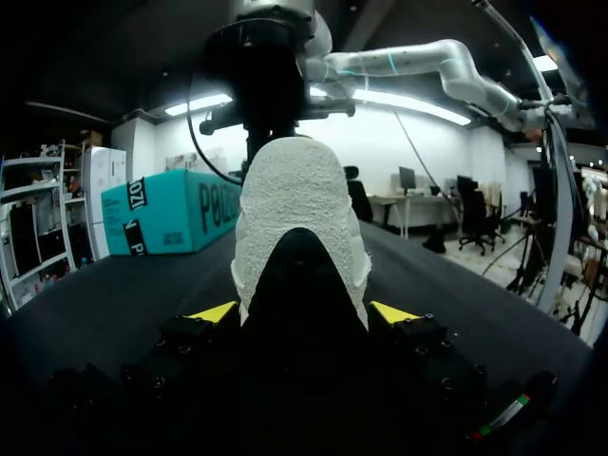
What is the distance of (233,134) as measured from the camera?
289.4 cm

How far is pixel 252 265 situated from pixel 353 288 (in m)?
0.05

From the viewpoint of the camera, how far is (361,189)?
2012 millimetres

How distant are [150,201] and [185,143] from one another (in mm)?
3521

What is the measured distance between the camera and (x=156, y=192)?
0.976 feet

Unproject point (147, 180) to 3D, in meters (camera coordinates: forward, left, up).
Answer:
(0.291, 0.303, 0.101)

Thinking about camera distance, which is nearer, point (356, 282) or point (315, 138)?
point (356, 282)

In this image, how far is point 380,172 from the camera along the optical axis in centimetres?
322.7

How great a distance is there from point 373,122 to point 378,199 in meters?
1.56

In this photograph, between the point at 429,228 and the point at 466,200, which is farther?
the point at 429,228

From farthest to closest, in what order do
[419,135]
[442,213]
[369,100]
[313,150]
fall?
[442,213]
[419,135]
[369,100]
[313,150]

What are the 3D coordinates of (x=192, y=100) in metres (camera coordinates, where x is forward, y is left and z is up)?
(2.253, 1.749, 2.071)

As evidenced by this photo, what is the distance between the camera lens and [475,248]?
2275mm

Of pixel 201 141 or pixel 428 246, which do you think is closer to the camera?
pixel 428 246

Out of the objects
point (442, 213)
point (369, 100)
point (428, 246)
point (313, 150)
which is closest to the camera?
point (313, 150)

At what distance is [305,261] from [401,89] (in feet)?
12.32

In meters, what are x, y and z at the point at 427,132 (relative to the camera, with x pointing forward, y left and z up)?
(3.129, -2.497, 2.037)

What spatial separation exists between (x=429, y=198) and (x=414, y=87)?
1.98 meters

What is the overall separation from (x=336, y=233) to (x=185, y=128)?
156.78 inches

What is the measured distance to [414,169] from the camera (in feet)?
10.70

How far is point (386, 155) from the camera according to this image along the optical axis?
3.17 m

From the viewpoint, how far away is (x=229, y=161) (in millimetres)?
2936

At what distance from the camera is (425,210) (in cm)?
347.1
